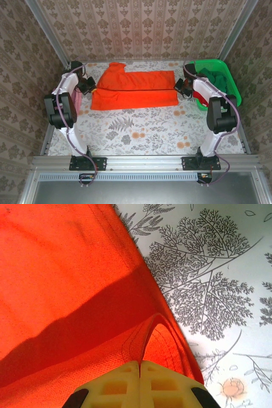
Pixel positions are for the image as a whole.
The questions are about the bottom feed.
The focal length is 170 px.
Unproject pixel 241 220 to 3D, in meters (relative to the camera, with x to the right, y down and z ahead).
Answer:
(0.077, -0.063, 0.121)

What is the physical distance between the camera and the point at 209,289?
0.139 metres

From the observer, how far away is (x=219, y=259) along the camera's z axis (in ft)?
0.431

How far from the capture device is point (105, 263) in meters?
0.165

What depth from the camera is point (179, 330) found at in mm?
153

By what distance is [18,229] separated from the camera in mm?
191

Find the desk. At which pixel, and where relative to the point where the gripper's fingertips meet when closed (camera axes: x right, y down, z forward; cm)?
(238,322), offset (8.2, -2.2, 4.3)

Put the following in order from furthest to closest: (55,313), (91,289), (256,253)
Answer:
1. (55,313)
2. (91,289)
3. (256,253)

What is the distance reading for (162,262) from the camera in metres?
0.148

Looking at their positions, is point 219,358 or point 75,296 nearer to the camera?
point 219,358

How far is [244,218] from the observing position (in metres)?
0.120

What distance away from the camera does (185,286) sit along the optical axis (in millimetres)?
146

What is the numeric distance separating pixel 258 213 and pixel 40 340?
26.1 centimetres

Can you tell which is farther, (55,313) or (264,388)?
(55,313)

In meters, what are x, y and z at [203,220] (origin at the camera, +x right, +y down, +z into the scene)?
(0.053, -0.068, 0.130)

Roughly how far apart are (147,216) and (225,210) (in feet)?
0.201

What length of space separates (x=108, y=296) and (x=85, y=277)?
0.034 metres

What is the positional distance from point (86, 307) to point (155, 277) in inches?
3.28
